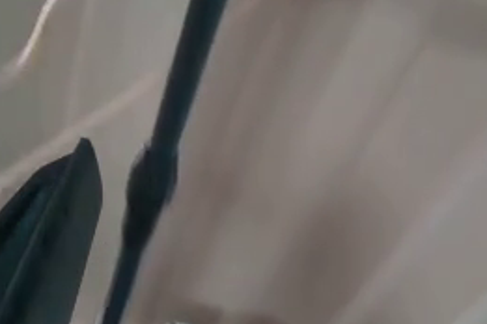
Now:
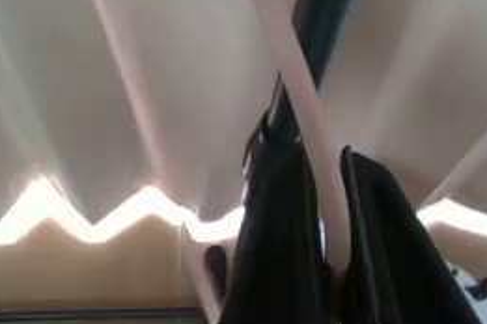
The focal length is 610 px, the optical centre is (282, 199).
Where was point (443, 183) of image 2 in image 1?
out of view
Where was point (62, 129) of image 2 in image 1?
out of view
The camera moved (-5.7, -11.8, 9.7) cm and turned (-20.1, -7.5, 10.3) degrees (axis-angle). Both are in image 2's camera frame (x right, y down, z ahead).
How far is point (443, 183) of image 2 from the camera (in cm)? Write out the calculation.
Same point in image 1: out of view, so can't triangulate
Depth ≈ 101.1 cm
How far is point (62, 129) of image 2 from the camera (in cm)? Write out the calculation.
Same point in image 1: out of view, so can't triangulate
Depth ≈ 78.8 cm
